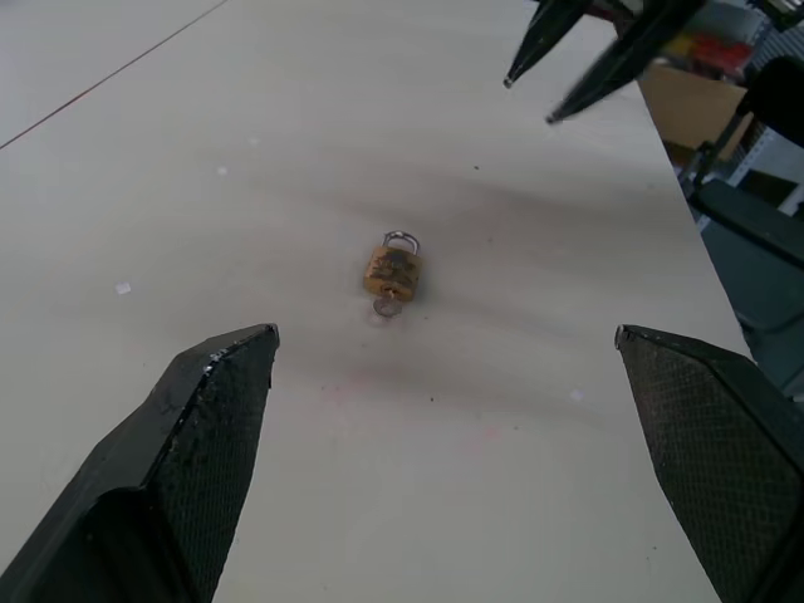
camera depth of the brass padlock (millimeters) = 211
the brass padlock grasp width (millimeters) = 22
